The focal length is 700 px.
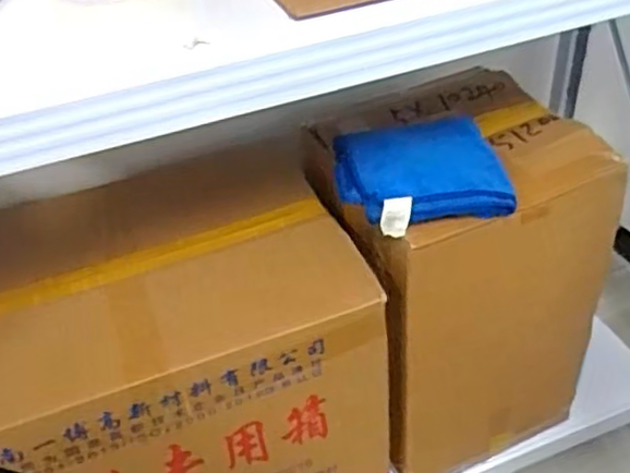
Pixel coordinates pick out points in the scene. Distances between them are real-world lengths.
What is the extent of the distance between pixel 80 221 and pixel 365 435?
19.78 inches

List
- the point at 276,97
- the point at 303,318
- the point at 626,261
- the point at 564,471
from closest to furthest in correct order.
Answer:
the point at 276,97
the point at 303,318
the point at 564,471
the point at 626,261

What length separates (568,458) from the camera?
4.320 ft

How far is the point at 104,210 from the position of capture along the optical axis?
1014mm

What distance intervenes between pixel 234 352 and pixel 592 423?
71.7cm

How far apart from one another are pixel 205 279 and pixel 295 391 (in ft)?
0.566

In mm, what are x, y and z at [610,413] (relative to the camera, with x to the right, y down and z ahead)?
(496, 297, 1178)

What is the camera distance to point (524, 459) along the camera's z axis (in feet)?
3.850

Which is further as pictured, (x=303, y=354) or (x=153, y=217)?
(x=153, y=217)

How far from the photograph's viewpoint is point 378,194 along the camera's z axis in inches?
29.65

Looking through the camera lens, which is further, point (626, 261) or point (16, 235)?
point (626, 261)

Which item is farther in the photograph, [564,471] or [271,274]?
[564,471]

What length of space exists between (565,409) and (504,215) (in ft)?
1.632

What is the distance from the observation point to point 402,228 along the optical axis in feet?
2.496

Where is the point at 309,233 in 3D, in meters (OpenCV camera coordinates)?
(-0.008, -0.003, 0.885)

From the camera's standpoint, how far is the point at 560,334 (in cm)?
100.6

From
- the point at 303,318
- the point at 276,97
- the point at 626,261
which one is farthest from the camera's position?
the point at 626,261

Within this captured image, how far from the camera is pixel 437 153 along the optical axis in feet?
2.695

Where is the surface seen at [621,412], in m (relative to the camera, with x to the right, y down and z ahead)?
(0.517, 0.296, 1.183)

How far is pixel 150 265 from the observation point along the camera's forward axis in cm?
88.1

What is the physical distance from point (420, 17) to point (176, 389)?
44.6 centimetres

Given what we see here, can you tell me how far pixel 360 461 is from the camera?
96.6 cm

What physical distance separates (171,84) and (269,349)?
33.4 centimetres
